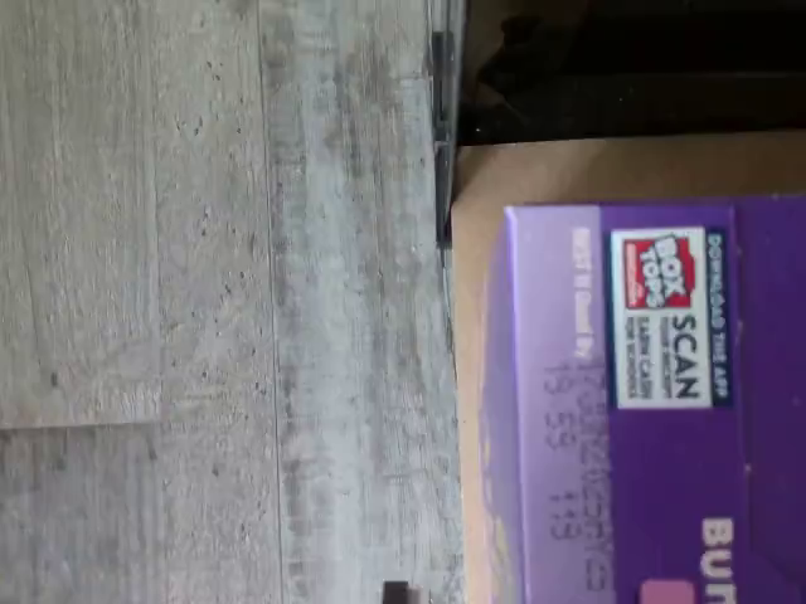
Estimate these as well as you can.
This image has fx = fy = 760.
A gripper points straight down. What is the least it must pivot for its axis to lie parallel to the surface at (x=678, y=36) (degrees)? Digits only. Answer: 55
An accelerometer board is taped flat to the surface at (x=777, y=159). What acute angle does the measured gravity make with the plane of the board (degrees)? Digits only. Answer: 88
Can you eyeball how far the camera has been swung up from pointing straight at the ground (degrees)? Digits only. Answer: 4
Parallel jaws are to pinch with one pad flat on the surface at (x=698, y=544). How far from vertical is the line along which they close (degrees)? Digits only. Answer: 3
